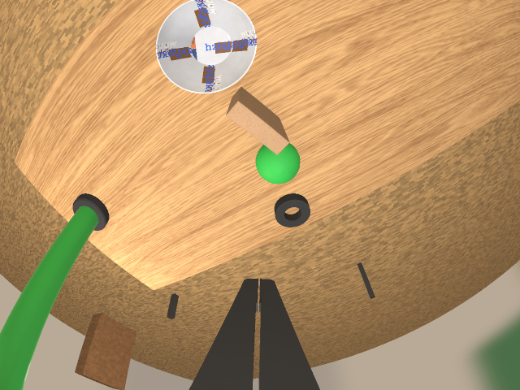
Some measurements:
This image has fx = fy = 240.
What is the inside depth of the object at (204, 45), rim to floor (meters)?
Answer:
~0.051 metres
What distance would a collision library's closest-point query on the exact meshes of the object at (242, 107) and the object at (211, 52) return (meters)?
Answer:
~0.013 metres
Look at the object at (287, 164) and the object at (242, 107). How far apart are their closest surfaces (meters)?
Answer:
~0.011 metres
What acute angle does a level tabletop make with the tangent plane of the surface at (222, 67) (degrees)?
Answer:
~54°
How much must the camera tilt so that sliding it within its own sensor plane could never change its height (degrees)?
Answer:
~35°
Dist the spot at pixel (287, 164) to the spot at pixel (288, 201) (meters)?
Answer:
~0.108 metres
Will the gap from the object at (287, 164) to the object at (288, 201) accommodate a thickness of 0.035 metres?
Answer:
yes
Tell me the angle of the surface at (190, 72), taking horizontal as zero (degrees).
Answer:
~57°
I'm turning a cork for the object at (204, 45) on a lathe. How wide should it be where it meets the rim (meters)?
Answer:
~0.120 metres
